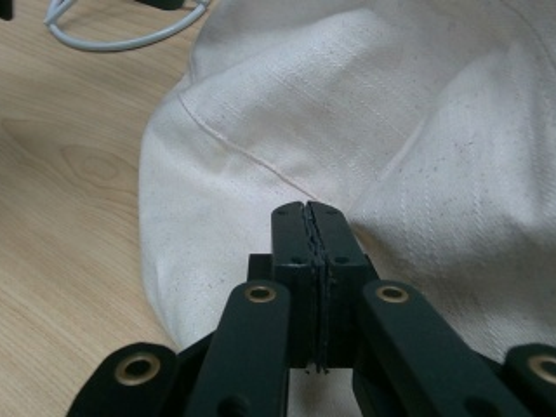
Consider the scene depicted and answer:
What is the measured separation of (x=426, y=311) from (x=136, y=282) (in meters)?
0.140

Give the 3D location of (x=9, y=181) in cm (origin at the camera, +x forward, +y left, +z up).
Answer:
(21.0, 15.2, 1.5)

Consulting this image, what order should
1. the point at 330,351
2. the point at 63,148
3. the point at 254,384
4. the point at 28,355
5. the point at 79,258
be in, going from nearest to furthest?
1. the point at 254,384
2. the point at 330,351
3. the point at 28,355
4. the point at 79,258
5. the point at 63,148

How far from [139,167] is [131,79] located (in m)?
0.094

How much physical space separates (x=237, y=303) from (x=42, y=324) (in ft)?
0.456

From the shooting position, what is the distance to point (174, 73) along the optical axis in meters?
0.249

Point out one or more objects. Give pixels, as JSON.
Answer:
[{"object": "cloth", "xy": [426, 131]}]

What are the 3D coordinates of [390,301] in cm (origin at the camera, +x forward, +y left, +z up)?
(6.8, -2.0, -1.7)

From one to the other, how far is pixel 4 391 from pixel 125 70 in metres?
0.199

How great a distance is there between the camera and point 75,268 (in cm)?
17.7

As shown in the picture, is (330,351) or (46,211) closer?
(330,351)

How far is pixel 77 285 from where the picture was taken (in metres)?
0.172

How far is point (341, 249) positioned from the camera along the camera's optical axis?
0.283ft

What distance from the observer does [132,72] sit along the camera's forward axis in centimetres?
25.4

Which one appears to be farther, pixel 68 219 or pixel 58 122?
pixel 58 122

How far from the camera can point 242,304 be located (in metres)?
0.068

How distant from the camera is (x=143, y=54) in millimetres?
264

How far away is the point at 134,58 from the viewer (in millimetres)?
262
